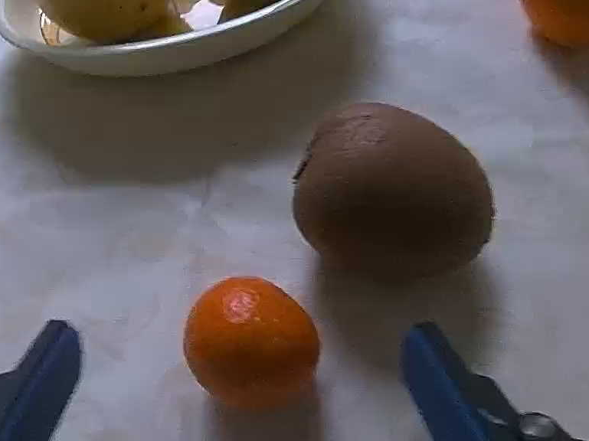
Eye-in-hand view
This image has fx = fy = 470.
distance between the bigger orange at pixel (248, 339) and the brown kiwi at pixel (389, 197) ... 2 inches.
